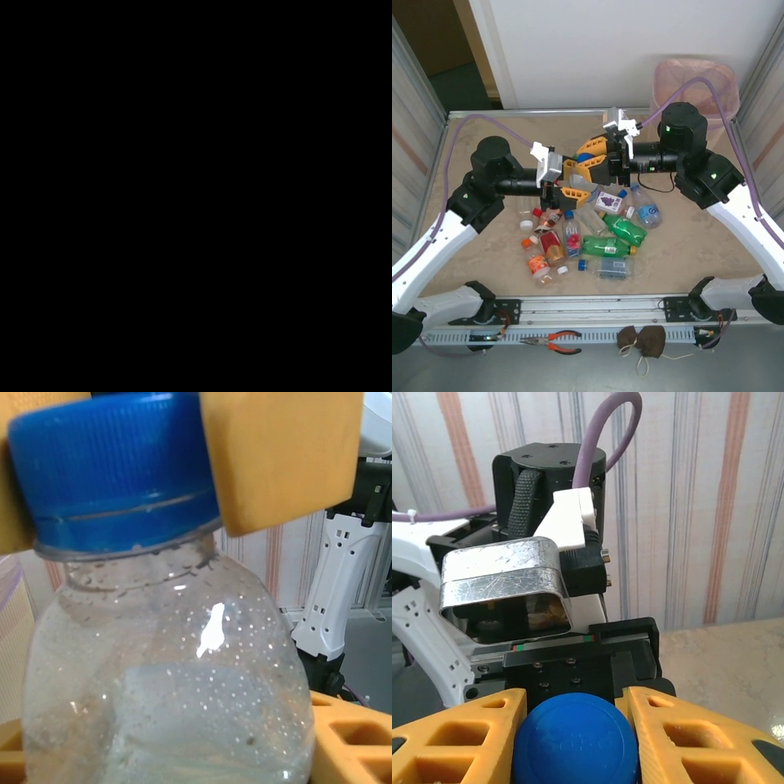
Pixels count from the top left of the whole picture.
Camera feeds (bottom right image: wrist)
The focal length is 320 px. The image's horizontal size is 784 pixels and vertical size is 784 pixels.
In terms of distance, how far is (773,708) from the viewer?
1.951 ft

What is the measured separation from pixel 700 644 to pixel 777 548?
0.29m

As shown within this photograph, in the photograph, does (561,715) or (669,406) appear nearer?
(561,715)

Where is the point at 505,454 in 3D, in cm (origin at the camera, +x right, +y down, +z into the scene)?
(-5.0, -8.1, 19.2)

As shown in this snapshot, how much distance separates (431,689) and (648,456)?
0.68 meters

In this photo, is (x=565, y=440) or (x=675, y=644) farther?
(x=675, y=644)

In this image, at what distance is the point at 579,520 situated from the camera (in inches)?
4.75

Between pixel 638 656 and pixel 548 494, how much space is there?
0.10 m

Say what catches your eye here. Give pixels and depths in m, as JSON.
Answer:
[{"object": "cap", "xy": [574, 751], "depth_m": 0.074}]

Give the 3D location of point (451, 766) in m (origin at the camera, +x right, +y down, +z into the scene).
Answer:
(-0.026, 0.033, 0.059)

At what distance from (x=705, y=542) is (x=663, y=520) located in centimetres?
11.9

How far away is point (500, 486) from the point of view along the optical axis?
202 mm

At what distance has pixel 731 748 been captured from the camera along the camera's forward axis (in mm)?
62

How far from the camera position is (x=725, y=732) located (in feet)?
0.22

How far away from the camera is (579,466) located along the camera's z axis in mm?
161

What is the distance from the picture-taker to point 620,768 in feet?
0.23

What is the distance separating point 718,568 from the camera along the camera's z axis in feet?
2.57

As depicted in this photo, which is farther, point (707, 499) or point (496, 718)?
point (707, 499)
